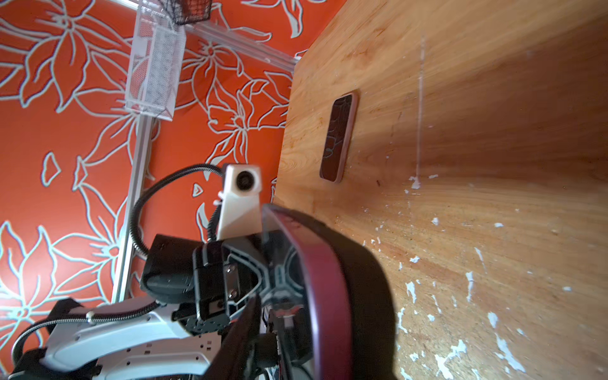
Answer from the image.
Lining up the fingers on the phone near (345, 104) means moving them 9 cm right and 3 cm up.
In the gripper's forward direction, the gap from the tips to the phone measures 34 cm.
